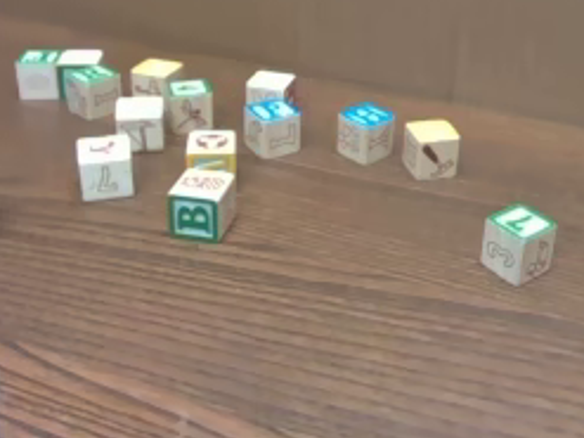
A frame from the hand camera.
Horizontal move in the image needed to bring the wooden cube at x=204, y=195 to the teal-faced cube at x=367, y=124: right.
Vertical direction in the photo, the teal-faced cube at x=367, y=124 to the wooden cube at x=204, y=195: down.
